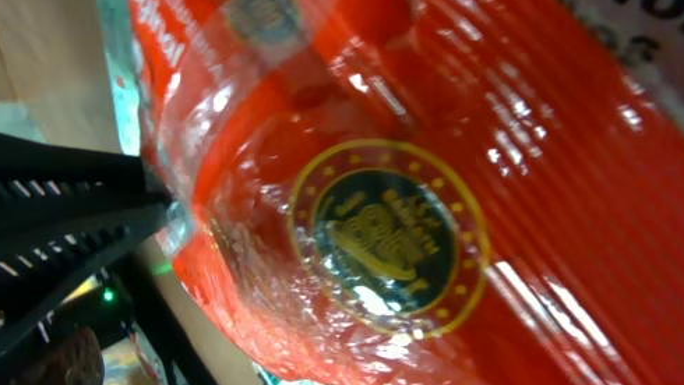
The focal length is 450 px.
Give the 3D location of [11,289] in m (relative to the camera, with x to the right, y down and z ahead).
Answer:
(-0.108, 0.032, 0.141)

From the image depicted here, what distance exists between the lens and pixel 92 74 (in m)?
0.316

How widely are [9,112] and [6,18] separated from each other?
369 mm

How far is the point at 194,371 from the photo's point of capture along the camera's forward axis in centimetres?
39.2

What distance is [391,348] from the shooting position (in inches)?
2.70

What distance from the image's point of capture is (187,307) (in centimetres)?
35.9

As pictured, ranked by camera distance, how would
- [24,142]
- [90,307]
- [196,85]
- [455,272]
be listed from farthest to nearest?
[90,307] > [24,142] > [196,85] > [455,272]

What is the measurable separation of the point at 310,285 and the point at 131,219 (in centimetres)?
8.5

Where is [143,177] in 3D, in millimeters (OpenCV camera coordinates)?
(-64, -5, 142)

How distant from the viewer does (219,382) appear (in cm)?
37.3

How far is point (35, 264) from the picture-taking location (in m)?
0.142

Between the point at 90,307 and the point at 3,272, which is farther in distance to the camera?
the point at 90,307

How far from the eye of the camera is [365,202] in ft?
0.210

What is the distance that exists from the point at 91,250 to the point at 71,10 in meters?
0.231

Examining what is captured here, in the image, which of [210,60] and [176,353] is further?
[176,353]

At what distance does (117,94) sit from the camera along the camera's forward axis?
191 millimetres

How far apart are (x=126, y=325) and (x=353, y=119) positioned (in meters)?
0.468

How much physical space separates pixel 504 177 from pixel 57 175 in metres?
0.127

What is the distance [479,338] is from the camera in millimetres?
60

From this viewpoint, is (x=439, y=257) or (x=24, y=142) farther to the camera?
(x=24, y=142)

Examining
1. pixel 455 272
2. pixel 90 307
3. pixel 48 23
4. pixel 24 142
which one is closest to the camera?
pixel 455 272

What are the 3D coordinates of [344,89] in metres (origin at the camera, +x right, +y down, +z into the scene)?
(0.000, -0.015, 0.065)
